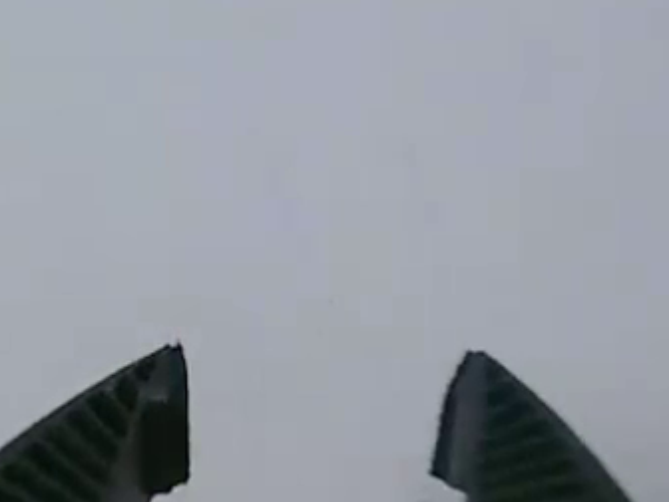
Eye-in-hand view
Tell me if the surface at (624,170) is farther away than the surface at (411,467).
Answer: no
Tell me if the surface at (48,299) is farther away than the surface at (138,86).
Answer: yes
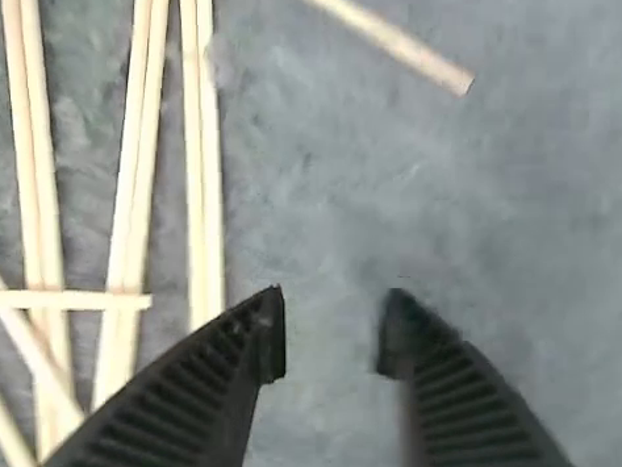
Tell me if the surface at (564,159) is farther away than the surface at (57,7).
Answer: yes
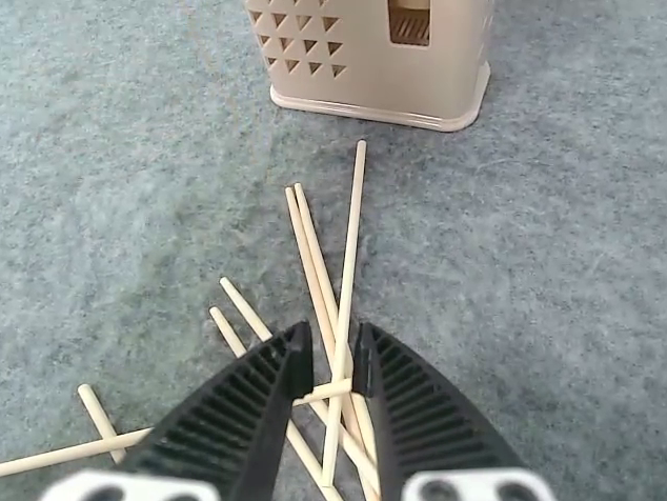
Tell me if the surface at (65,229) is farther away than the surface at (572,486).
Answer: yes
